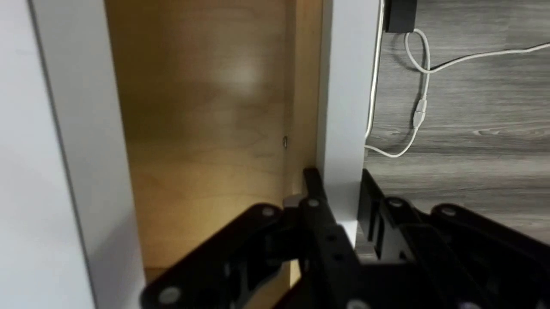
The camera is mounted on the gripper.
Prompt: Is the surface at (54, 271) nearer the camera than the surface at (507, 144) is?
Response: Yes

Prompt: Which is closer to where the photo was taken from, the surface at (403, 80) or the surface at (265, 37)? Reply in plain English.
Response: I'd say the surface at (265, 37).

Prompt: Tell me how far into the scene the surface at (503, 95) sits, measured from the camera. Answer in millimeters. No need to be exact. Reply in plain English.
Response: Approximately 998 mm.

